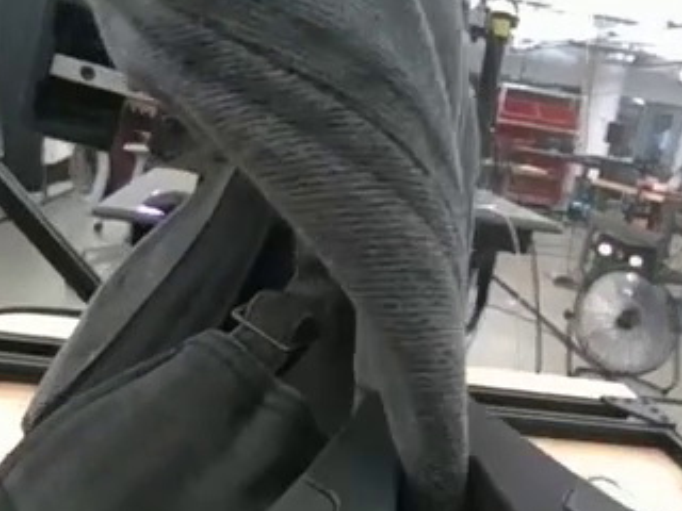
Prompt: Estimate the true distance between point (x=644, y=137) and point (x=493, y=488). Measure in m.
Response: approximately 4.910m

Prompt: Estimate the true distance between point (x=619, y=324) and point (x=440, y=37). Measure in m.
Response: approximately 3.583m

Prompt: Estimate the true distance between point (x=331, y=360) and point (x=224, y=288). Measure in m.
Response: approximately 0.036m

Prompt: Of the two, point (x=621, y=26) and point (x=331, y=360), which is closest to the camera?
Response: point (x=331, y=360)

Prompt: Which one's nearer, point (x=619, y=324) or point (x=493, y=488)?
Response: point (x=493, y=488)

Prompt: At what distance from the camera does point (x=644, y=137) appear? Measure in m.
Response: approximately 4.505m

